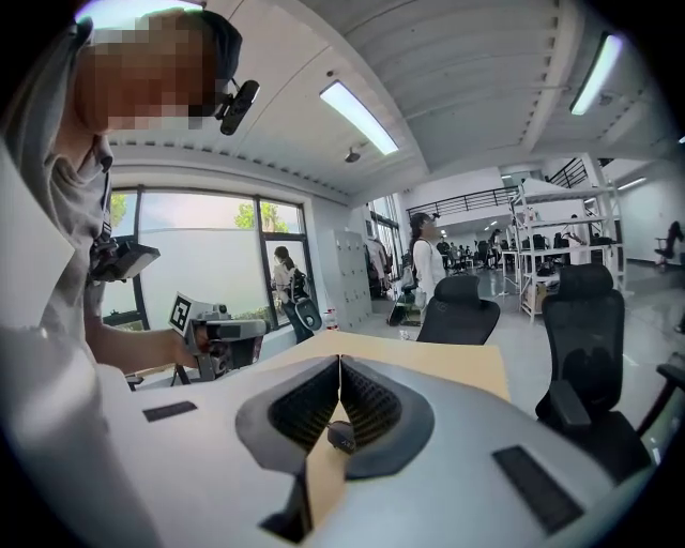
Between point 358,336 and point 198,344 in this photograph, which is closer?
point 198,344

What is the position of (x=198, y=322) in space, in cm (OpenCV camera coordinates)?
(-22.5, 7.0, 20.5)

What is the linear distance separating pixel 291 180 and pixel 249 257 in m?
1.42

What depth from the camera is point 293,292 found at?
83.98 inches

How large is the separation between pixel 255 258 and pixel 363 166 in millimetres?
2362

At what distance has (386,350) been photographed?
28.27 inches

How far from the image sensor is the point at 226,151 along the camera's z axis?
58.65 inches

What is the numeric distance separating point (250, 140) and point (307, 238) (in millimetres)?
1868

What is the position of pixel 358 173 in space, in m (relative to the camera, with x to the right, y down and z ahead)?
(0.323, -1.944, 2.710)

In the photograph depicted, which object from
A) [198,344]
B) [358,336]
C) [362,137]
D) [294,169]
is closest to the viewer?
[198,344]

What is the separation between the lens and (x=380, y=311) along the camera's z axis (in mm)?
3506

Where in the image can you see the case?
(339,435)

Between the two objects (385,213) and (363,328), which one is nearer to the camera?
(363,328)

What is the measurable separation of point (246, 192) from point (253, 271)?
124.3 centimetres

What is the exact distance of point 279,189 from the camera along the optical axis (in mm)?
2338

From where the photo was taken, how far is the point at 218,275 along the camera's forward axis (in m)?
1.93

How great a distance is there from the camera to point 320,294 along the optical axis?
10.107 feet

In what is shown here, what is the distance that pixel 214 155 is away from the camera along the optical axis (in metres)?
1.44
